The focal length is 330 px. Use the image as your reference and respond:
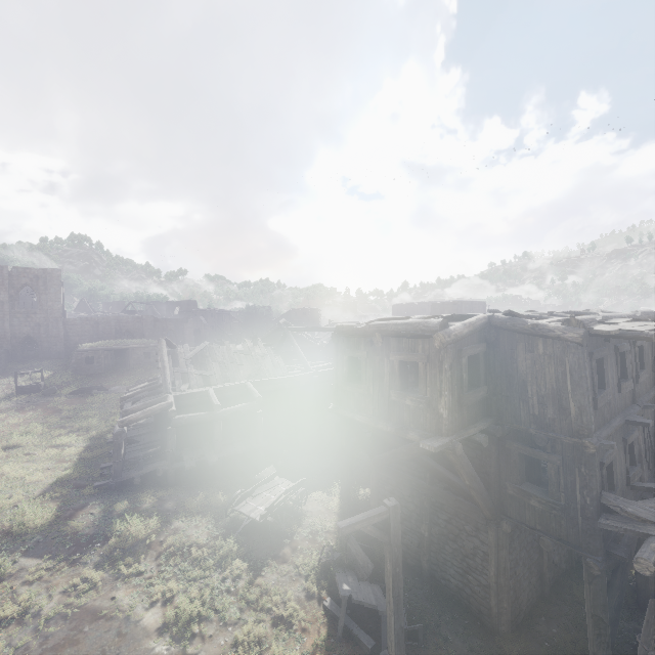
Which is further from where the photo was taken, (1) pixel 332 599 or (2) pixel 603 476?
(1) pixel 332 599

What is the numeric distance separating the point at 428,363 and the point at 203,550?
1080cm

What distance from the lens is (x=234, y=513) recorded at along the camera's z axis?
14.1 meters

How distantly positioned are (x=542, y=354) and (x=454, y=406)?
9.05 ft

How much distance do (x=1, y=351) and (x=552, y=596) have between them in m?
48.2

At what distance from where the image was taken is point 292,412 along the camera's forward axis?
862 inches

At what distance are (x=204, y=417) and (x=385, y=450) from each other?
977 centimetres

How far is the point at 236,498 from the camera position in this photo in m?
13.7

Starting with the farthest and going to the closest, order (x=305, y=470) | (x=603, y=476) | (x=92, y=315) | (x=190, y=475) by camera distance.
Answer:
1. (x=92, y=315)
2. (x=305, y=470)
3. (x=190, y=475)
4. (x=603, y=476)

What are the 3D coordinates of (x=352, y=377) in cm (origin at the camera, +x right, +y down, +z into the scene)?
(89, 177, 1165)

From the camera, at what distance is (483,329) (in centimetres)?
966

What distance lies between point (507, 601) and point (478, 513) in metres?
2.40

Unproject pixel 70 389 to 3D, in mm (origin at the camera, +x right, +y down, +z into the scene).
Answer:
(-23996, 5772, 30531)

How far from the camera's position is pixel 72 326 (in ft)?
134

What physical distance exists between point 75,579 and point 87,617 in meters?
1.64

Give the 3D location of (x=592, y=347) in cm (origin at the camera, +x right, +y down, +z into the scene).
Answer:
(689, 52, 853)

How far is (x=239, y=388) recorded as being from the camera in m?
20.4

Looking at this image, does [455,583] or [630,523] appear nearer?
[630,523]

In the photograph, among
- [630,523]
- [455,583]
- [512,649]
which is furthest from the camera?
[455,583]

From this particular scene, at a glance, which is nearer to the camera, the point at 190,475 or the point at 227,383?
the point at 190,475

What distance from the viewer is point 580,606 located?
10.7 meters

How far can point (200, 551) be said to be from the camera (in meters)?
12.0

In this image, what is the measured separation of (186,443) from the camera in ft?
62.0
